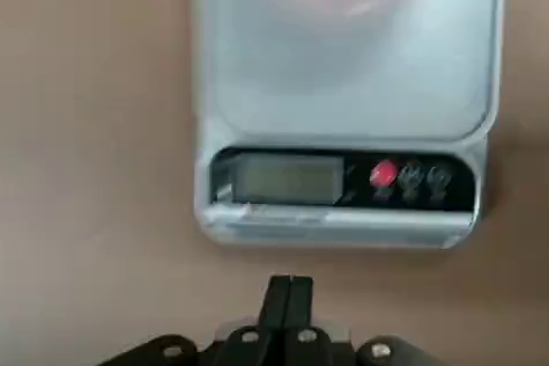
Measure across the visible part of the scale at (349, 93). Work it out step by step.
Physical span ≈ 14.6 cm
Edge pixels: (194, 59), (499, 59)
Span in the image = 499 − 194 = 305 px
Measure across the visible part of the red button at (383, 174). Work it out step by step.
Physical span ≈ 1.5 cm
Edge pixels: (373, 185), (393, 164)
Span in the image = √((393 − 373)² + (185 − 164)²) = 29 px
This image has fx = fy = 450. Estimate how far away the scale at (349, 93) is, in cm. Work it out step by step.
Depth = focal length × physical span / span in the image = 450 × 14.6 / 305 = 21.5 cm
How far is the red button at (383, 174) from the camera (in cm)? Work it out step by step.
Depth = focal length × physical span / span in the image = 450 × 1.5 / 29 = 23.3 cm
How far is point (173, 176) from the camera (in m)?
0.253
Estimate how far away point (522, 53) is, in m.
0.249
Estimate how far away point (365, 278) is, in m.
0.261
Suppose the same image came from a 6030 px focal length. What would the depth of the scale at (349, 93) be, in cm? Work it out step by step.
Depth = focal length × physical span / span in the image = 6030 × 14.6 / 305 = 288.6 cm
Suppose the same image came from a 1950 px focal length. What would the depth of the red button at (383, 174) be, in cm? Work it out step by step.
Depth = focal length × physical span / span in the image = 1950 × 1.5 / 29 = 100.9 cm
